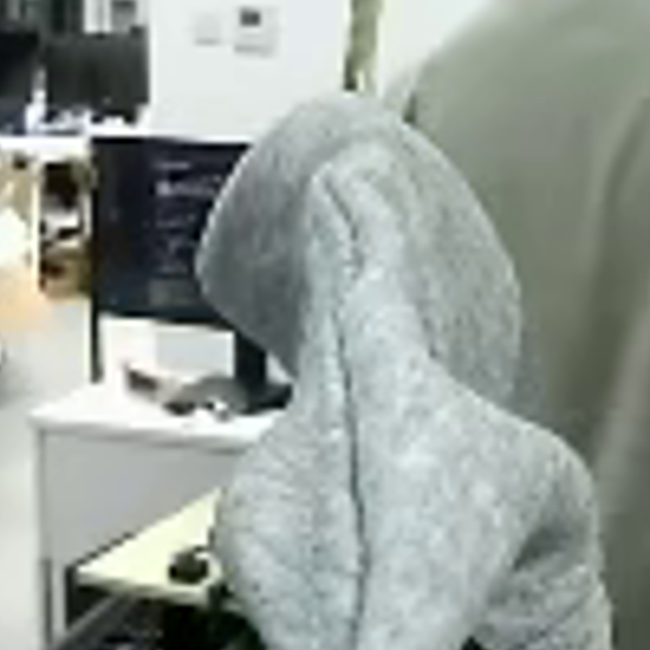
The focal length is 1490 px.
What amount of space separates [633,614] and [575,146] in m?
0.304

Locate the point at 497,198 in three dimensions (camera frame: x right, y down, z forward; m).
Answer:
(0.112, -0.082, 0.980)

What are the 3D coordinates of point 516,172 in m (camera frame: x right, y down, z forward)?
(0.123, -0.097, 0.972)

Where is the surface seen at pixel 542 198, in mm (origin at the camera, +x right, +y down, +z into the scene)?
(139, -80, 964)

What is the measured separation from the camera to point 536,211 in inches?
38.03

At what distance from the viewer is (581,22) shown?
0.968m

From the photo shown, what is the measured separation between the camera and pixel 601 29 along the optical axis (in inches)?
37.80

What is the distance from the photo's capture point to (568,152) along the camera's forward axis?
0.956 meters

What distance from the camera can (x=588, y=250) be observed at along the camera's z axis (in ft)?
3.119

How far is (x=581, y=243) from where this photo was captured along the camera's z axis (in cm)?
95.2

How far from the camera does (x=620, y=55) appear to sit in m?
0.949

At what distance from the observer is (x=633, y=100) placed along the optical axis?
941 millimetres

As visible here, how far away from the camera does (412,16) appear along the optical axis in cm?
341.0
